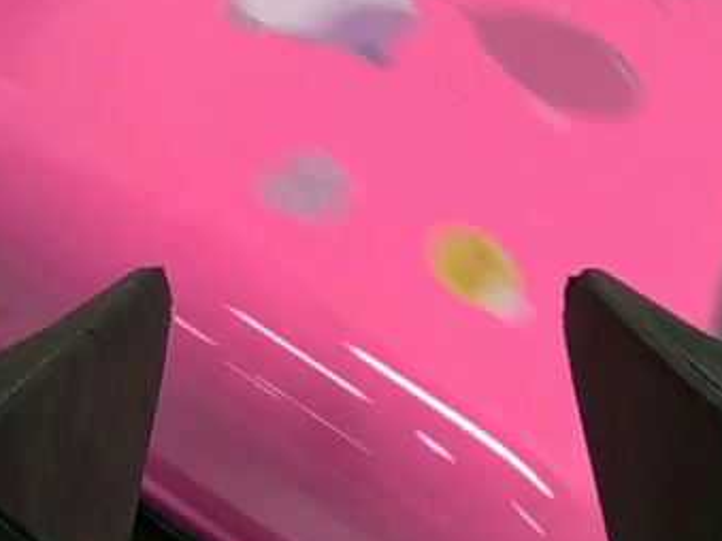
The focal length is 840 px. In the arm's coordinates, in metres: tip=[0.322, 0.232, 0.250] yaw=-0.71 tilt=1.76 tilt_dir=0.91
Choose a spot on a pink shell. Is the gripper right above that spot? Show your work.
Pink shell: pixel (324, 73)
Spot straight below the gripper: (303, 469)
Offset right in the image: about -0.004 m
Offset up in the image: about 0.148 m
Image right, in the arm's axes = (cos(yaw), sin(yaw)) = (cos(-0.71), sin(-0.71)) = (0.758, -0.652)
Image up, in the arm's axes = (-sin(yaw), cos(yaw)) = (0.652, 0.758)
Move = offset right * image right + offset up * image up = -0.004 * (0.758, -0.652) + 0.148 * (0.652, 0.758) = (0.093, 0.115) m
Target = tip + move = (0.322, 0.232) + (0.093, 0.115) = (0.415, 0.347) m
Length of the move = sqrt(0.093^2 + 0.115^2) = 0.148 m
Lined up (within 0.02 m)? 0.148 >= 0.02, so no
